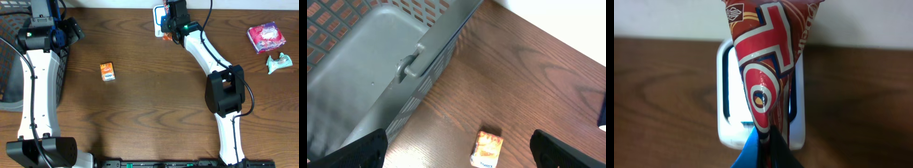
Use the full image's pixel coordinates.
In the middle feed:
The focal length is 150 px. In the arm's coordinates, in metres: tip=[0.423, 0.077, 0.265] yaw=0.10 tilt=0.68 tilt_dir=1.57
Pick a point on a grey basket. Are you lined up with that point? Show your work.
Grey basket: at (419, 51)
Going straight down, the gripper lands at: (447, 123)
Offset right in the image ≈ -0.038 m
Offset up in the image ≈ 0.084 m
Image right, in the arm's axes = (cos(yaw), sin(yaw)) = (cos(0.10), sin(0.10)) = (0.995, 0.100)
Image up, in the arm's axes = (-sin(yaw), cos(yaw)) = (-0.100, 0.995)
Move = offset right × image right + offset up × image up = -0.038 × (0.995, 0.100) + 0.084 × (-0.100, 0.995) = (-0.046, 0.080) m
Goal = tip + move = (0.423, 0.077) + (-0.046, 0.080) = (0.377, 0.157) m
Length of the move = √((-0.046)² + 0.080²) = 0.092 m
Lined up (within 0.02 m)? 0.092 ≥ 0.02, so no
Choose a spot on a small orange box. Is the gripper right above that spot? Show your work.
Small orange box: at (487, 149)
Going straight down, the gripper lands at: (447, 123)
Offset right in the image ≈ 0.085 m
Offset up in the image ≈ -0.051 m
Image right, in the arm's axes = (cos(yaw), sin(yaw)) = (cos(0.10), sin(0.10)) = (0.995, 0.100)
Image up, in the arm's axes = (-sin(yaw), cos(yaw)) = (-0.100, 0.995)
Move = offset right × image right + offset up × image up = 0.085 × (0.995, 0.100) + (-0.051) × (-0.100, 0.995) = (0.090, -0.042) m
Goal = tip + move = (0.423, 0.077) + (0.090, -0.042) = (0.513, 0.035) m
Length of the move = √(0.090² + (-0.042)²) = 0.099 m
Lined up (within 0.02 m)? 0.099 ≥ 0.02, so no
